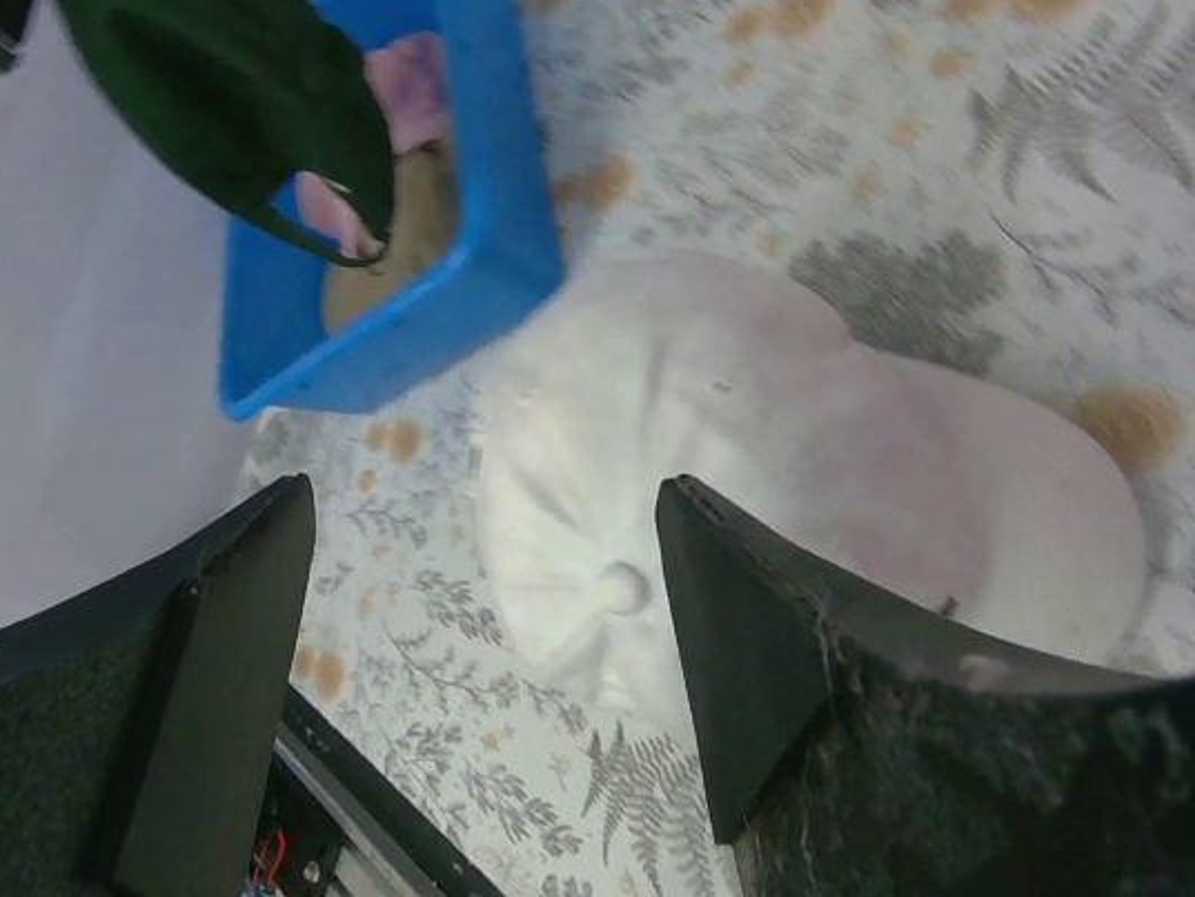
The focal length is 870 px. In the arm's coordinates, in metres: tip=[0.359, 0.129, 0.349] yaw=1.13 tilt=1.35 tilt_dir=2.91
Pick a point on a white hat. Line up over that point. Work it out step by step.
White hat: pixel (664, 368)
Going straight down, the gripper lands at: (1044, 633)
Error right in the image ≈ -0.036 m
Error up in the image ≈ 0.067 m
Image right, in the arm's axes = (cos(yaw), sin(yaw)) = (cos(1.13), sin(1.13)) = (0.427, 0.904)
Image up, in the arm's axes = (-sin(yaw), cos(yaw)) = (-0.904, 0.427)
Move = error right * image right + error up * image up = -0.036 * (0.427, 0.904) + 0.067 * (-0.904, 0.427) = (-0.076, -0.004) m
Goal = tip + move = (0.359, 0.129) + (-0.076, -0.004) = (0.283, 0.125) m
Length of the move = sqrt((-0.076)^2 + (-0.004)^2) = 0.076 m
Lined up to begin with (within 0.02 m)? 0.076 >= 0.02, so no
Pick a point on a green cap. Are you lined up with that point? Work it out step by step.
Green cap: pixel (194, 27)
Going straight down, the gripper lands at: (1044, 633)
Error right in the image ≈ -0.242 m
Error up in the image ≈ 0.293 m
Image right, in the arm's axes = (cos(yaw), sin(yaw)) = (cos(1.13), sin(1.13)) = (0.427, 0.904)
Image up, in the arm's axes = (-sin(yaw), cos(yaw)) = (-0.904, 0.427)
Move = error right * image right + error up * image up = -0.242 * (0.427, 0.904) + 0.293 * (-0.904, 0.427) = (-0.368, -0.094) m
Goal = tip + move = (0.359, 0.129) + (-0.368, -0.094) = (-0.009, 0.035) m
Length of the move = sqrt((-0.368)^2 + (-0.094)^2) = 0.380 m
Lined up (within 0.02 m)? 0.380 >= 0.02, so no
